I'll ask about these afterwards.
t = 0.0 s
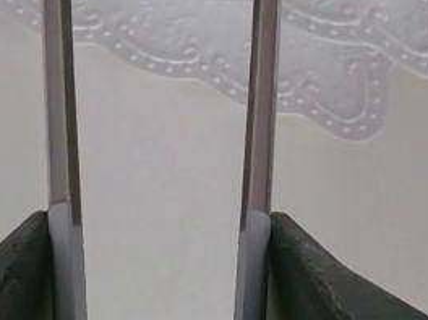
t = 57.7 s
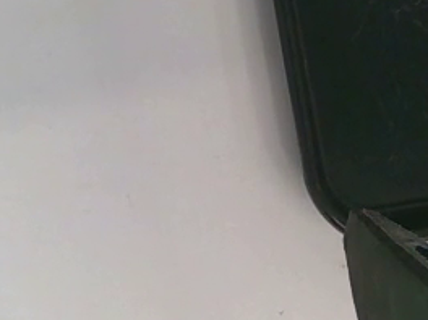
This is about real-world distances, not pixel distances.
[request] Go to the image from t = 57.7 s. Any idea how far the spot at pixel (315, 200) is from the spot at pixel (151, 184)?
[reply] 0.077 metres
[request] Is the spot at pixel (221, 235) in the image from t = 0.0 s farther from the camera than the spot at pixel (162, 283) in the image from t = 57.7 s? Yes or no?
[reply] yes
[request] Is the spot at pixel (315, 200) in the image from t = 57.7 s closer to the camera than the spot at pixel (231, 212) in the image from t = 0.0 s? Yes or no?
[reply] yes
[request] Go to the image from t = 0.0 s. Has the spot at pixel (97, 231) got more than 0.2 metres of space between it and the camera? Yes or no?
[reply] yes
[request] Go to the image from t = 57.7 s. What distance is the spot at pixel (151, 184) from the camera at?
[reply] 0.332 metres
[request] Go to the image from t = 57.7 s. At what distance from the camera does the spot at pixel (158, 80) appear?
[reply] 0.337 metres
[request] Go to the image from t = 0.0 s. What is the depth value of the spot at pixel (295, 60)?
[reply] 0.366 metres
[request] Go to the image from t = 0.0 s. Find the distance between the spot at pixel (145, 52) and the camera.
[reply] 0.360 metres
